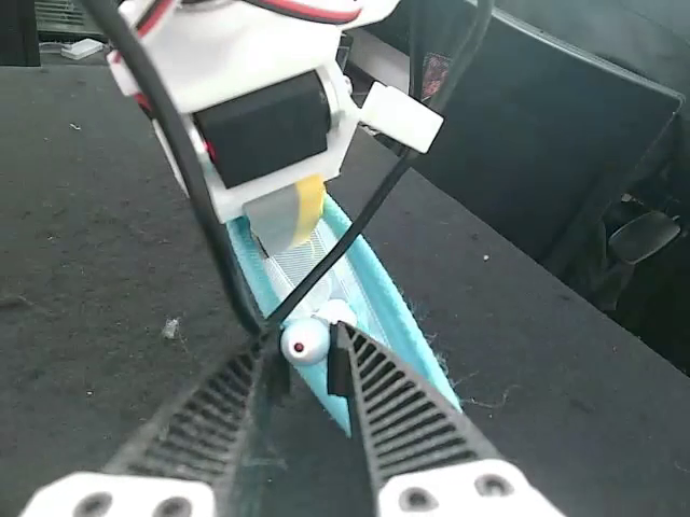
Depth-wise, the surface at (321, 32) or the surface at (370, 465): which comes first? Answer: the surface at (370, 465)
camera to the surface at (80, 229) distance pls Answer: 352mm
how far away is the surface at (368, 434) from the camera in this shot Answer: 92mm
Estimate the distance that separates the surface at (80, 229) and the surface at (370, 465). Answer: 340mm
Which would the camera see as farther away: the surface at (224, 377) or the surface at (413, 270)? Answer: the surface at (413, 270)
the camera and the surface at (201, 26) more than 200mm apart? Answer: no
